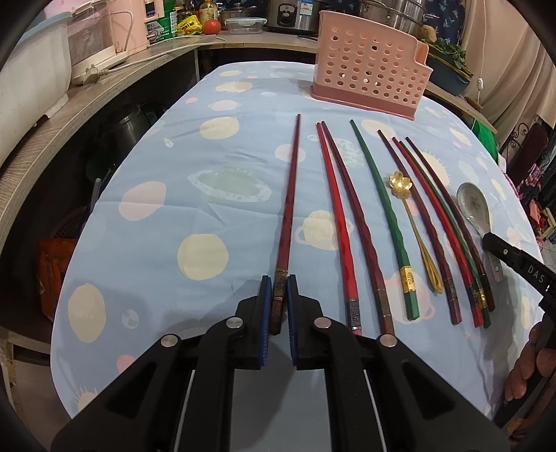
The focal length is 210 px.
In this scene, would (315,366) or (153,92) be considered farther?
(153,92)

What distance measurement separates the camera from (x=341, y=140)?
22.0cm

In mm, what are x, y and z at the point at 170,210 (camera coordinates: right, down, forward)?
(-86, -12, 155)

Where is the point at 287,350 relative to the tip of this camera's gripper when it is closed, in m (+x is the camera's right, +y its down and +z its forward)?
(0.005, 0.037, -0.022)

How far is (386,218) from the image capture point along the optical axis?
0.17 meters

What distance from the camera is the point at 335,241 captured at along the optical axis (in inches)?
5.91

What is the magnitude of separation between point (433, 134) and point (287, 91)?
10.02 inches

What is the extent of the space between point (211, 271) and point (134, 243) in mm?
69

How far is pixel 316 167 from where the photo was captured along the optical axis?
192 millimetres

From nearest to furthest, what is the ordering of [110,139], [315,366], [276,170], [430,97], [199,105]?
[315,366], [276,170], [199,105], [110,139], [430,97]

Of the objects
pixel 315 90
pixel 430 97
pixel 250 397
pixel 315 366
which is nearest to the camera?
pixel 315 366

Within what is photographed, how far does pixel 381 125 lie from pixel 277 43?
419 mm

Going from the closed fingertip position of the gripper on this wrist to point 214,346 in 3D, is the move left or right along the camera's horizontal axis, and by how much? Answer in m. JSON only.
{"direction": "left", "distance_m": 0.021}

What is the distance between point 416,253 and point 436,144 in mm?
226

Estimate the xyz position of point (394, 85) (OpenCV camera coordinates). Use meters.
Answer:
(0.177, -0.215, 0.241)

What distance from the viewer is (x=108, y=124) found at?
0.34 m

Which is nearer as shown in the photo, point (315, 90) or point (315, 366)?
point (315, 366)

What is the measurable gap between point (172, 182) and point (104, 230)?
0.255 ft

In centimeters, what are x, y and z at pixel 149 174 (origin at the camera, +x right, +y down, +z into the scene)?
(-12.6, -5.0, 17.6)

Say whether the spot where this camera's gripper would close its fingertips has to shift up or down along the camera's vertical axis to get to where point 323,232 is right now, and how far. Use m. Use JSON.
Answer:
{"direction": "up", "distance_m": 0.030}

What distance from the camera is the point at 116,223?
0.14 m

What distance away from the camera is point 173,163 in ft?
0.61

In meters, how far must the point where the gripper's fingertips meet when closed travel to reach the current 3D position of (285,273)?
0.007

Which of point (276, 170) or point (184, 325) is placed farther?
point (276, 170)

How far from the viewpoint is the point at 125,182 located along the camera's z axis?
0.17 m

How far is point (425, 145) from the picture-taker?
0.787ft

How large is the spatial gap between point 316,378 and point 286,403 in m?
0.02
